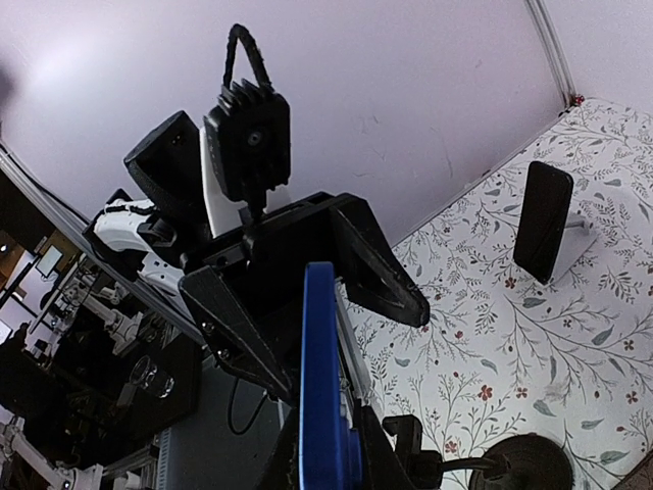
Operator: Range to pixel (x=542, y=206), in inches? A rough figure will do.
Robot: Around 15 in.
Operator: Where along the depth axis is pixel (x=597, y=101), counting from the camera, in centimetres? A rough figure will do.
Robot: Around 54 cm.
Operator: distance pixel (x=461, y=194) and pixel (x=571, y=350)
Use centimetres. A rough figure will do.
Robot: Around 45 cm.
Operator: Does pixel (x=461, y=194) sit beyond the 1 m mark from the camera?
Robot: No.
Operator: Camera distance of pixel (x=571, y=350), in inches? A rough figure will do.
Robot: Around 13 in.
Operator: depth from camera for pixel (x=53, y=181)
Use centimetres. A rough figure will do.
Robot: Around 53 cm.
